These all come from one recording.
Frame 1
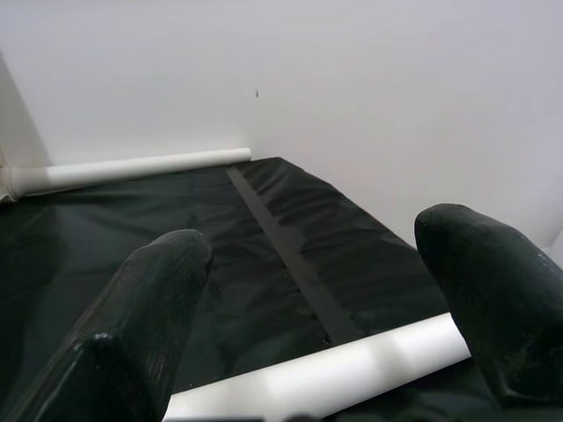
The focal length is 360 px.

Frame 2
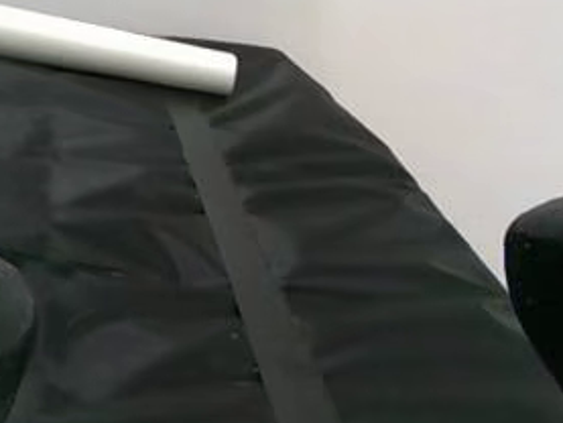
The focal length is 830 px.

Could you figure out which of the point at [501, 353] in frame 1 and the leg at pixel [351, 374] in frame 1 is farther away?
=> The leg at pixel [351, 374] in frame 1.
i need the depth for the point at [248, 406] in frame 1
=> 156 millimetres.
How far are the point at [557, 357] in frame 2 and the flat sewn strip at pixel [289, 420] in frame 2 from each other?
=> 135 millimetres.
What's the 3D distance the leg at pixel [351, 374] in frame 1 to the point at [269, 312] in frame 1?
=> 83 millimetres.
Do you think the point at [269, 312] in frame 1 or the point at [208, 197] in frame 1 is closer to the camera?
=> The point at [269, 312] in frame 1.
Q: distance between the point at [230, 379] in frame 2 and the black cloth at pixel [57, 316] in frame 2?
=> 58 millimetres.
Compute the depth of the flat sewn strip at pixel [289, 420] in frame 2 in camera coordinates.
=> 223 millimetres.
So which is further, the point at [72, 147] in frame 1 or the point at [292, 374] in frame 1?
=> The point at [72, 147] in frame 1.
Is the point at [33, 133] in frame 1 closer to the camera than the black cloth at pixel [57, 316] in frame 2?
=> Nope.
